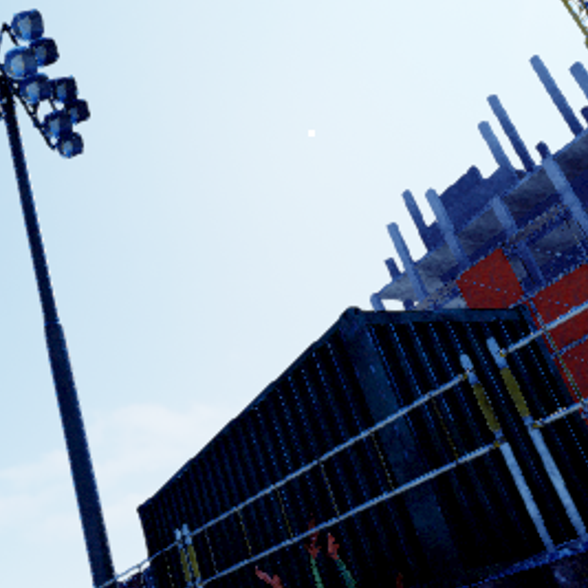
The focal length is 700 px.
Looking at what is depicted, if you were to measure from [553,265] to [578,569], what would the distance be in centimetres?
5089

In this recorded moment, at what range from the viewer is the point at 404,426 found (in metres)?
6.21

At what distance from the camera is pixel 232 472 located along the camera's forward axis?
8.41 m

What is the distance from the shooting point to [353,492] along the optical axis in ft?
21.7

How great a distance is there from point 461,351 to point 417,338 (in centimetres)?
52

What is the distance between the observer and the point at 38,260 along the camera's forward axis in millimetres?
11834

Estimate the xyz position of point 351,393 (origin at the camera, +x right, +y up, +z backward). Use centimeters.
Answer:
(50, -96, -664)

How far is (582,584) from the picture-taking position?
3.91 meters

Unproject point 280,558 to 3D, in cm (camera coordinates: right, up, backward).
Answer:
(-17, -294, -754)

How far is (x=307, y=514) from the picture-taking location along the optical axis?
716 centimetres

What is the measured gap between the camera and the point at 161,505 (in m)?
10.1

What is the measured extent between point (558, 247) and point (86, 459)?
45.9m

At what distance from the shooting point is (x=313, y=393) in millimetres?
7106

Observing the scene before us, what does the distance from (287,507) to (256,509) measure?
2.03ft

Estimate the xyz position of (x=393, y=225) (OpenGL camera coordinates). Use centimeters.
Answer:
(725, 485, -5750)

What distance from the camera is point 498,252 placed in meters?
48.3
